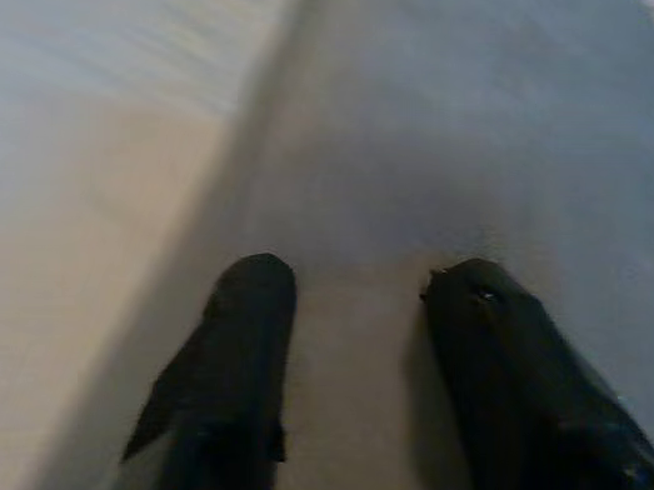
What's the camera's distance to point (474, 16), in inches?
Answer: 7.0 in
How far from the camera would you say point (534, 324) is, in inches?
Answer: 2.8 in
Determine whether point (493, 169) is positioned at a distance of less than 3.2 in from the camera.
Answer: no
In three-dimensional space, how far apart are point (403, 109) and point (442, 385), in inches?
Answer: 2.9 in
How far off is point (309, 233) from whoever took this picture, in inches?
Answer: 4.3 in
Answer this for the image: point (403, 109) closer to the camera than point (442, 385)?
Answer: no
I want to know how far point (300, 435) is from point (309, 233). Give it in inches.
Answer: 1.7 in
